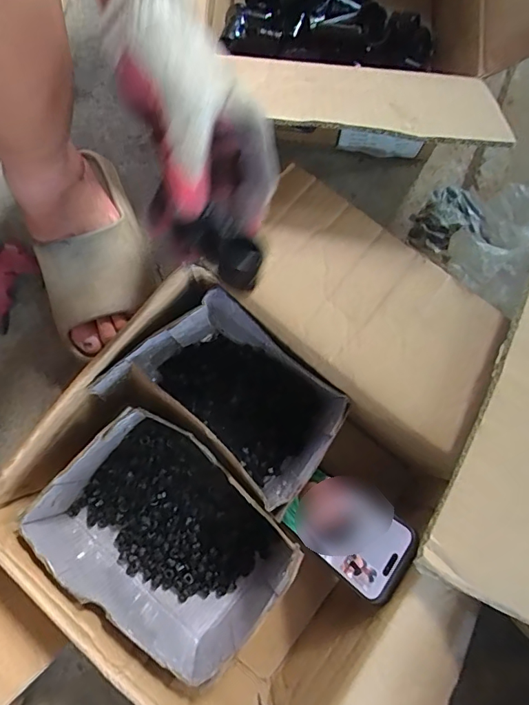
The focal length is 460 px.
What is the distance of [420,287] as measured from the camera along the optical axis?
1.372 feet

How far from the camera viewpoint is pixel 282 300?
402 millimetres

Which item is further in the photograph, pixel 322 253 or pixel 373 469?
pixel 373 469

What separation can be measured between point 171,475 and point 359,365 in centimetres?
22.3

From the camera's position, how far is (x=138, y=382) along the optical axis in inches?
16.65

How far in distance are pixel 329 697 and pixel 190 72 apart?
1.492ft

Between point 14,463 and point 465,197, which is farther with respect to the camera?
point 465,197

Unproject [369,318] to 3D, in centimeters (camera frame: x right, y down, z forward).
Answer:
(9.4, -3.0, 40.8)

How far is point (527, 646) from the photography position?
44.1cm

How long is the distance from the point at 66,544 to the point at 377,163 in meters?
0.582

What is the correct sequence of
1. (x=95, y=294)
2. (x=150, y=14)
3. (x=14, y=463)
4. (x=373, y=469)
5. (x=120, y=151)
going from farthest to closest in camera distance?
(x=120, y=151) > (x=373, y=469) > (x=95, y=294) > (x=14, y=463) > (x=150, y=14)

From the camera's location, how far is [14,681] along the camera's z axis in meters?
0.370

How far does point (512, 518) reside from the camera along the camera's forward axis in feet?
1.152

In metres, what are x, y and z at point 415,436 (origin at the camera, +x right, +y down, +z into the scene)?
(0.128, 0.071, 0.387)

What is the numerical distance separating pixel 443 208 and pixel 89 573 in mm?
566

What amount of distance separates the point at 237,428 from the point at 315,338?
0.161 metres

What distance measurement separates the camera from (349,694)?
1.145 feet

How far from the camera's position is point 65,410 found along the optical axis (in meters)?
0.391

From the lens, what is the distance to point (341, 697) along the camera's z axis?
0.352 metres

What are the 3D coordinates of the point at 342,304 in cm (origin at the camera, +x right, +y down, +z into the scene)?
(6.9, -4.2, 40.4)

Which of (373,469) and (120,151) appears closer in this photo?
(373,469)

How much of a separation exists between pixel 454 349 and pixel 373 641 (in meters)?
0.248

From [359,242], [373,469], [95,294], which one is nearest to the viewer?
[359,242]
